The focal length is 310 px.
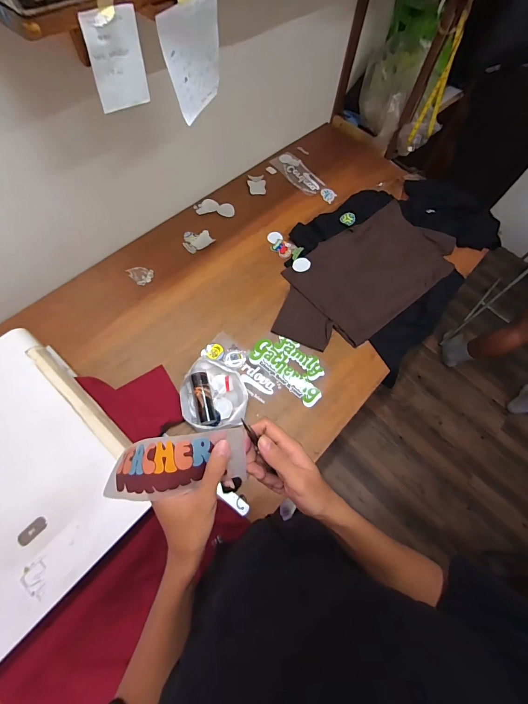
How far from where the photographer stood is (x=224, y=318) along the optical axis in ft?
3.166

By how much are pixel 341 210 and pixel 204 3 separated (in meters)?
0.793

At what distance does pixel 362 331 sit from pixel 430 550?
1.229 meters

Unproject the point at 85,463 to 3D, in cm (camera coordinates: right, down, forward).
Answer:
(-34.4, 21.5, 60.5)

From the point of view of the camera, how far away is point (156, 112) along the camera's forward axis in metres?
0.876

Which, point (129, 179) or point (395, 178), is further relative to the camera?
point (395, 178)

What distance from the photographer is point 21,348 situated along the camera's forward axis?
68.6 centimetres

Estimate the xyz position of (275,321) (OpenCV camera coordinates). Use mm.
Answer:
(37, -96, 973)

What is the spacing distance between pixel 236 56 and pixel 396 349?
1055 mm

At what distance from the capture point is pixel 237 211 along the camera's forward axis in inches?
45.62

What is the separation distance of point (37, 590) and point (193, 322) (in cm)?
66.9

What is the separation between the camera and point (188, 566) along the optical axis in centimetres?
31.5

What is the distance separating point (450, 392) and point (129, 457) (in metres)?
1.895

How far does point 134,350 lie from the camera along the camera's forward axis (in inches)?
36.07

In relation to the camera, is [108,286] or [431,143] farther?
[431,143]

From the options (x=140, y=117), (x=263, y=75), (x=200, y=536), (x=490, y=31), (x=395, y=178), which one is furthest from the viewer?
(x=490, y=31)

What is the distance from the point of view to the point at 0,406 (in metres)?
0.638

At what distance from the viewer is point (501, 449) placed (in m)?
1.728

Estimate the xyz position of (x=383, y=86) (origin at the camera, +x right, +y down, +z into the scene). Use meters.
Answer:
(0.478, -1.062, 1.256)

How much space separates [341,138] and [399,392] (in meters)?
1.305

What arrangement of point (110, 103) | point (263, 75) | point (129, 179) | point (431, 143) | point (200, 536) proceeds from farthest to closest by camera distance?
point (431, 143), point (263, 75), point (129, 179), point (110, 103), point (200, 536)

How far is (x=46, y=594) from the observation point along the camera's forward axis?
523 mm

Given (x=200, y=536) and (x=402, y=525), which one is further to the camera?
(x=402, y=525)
